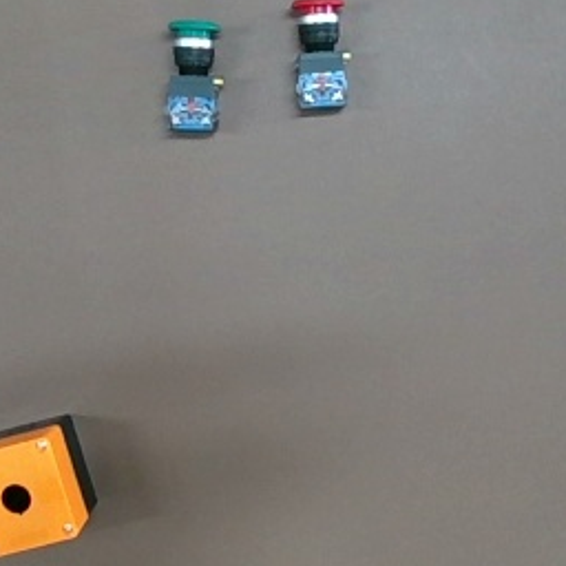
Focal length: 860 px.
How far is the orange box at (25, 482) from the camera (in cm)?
62.7
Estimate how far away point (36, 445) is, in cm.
61.2
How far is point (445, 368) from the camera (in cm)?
66.7
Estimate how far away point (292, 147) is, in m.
0.646
